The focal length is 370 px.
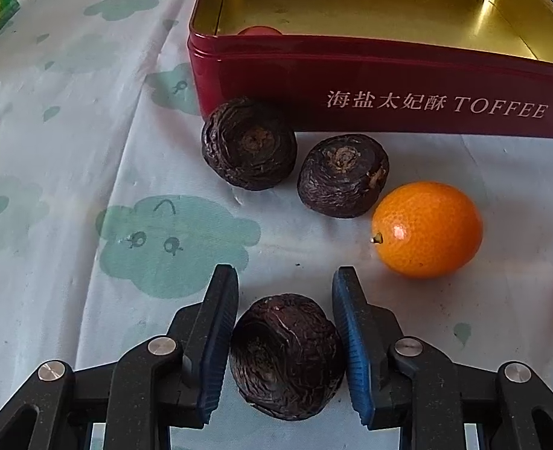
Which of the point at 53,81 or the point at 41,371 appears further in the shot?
the point at 53,81

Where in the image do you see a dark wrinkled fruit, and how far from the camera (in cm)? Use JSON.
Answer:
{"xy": [286, 354], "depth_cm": 9.4}

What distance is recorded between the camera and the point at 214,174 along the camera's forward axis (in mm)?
158

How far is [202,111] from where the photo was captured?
16.8 centimetres

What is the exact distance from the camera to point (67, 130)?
172mm

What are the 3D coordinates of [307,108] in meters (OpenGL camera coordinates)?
(0.014, 0.051, -0.157)

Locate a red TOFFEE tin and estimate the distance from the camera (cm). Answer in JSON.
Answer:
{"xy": [402, 89], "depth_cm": 14.6}

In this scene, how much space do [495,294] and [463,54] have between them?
10.0 cm

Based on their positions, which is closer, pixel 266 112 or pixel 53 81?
pixel 266 112

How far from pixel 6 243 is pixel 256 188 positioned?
0.120 metres

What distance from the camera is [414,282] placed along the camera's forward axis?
5.27 inches

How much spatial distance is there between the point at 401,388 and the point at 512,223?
4.52 inches

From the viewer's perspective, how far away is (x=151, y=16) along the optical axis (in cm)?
22.6

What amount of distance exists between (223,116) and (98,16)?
193 mm

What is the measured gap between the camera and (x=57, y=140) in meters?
0.168

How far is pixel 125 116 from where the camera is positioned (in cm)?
17.5

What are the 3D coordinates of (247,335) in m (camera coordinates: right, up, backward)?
(-0.008, -0.031, -0.101)

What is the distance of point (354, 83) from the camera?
0.144 m

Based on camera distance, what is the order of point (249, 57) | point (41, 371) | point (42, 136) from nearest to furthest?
point (41, 371), point (249, 57), point (42, 136)
